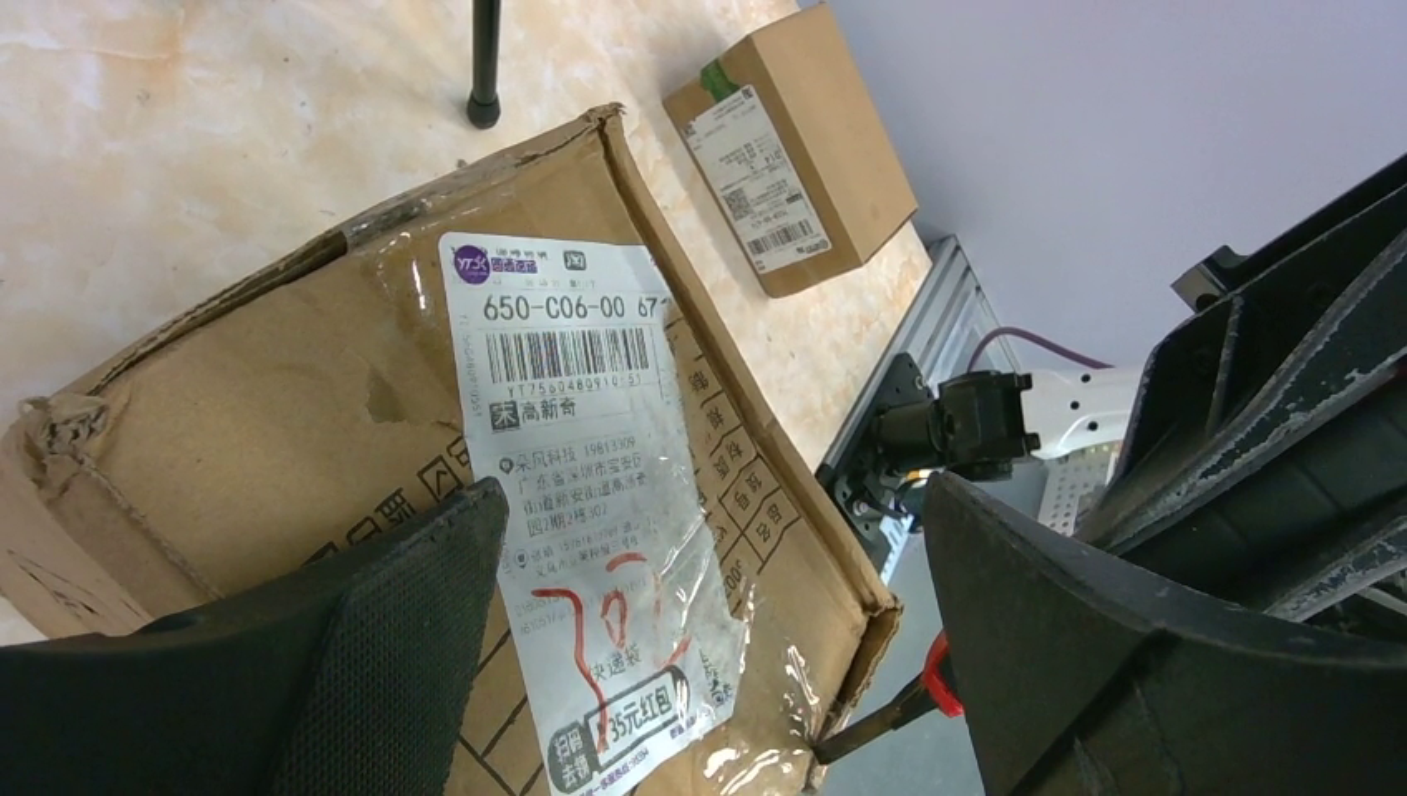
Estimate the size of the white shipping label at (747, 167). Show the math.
Physical size ≈ 12.8 cm
Opposite edges: (716, 105), (794, 261)
Apparent size = √((794 - 716)² + (261 - 105)²) = 174 px
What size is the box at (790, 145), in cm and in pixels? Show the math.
Physical size ≈ 17.5 cm
Opposite edges: (739, 43), (852, 269)
Apparent size = √((852 - 739)² + (269 - 43)²) = 253 px
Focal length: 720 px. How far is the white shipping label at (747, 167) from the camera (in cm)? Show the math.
Depth = focal length · physical size / apparent size = 720 · 12.8 / 174 = 53.0 cm
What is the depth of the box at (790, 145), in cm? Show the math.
Depth = focal length · physical size / apparent size = 720 · 17.5 / 253 = 49.8 cm
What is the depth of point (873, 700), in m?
0.60
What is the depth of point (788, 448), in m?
0.22
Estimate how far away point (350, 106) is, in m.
0.38
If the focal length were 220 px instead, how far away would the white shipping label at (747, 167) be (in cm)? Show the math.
Depth = focal length · physical size / apparent size = 220 · 12.8 / 174 = 16.2 cm
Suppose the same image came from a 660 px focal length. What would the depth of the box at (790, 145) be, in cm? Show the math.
Depth = focal length · physical size / apparent size = 660 · 17.5 / 253 = 45.7 cm
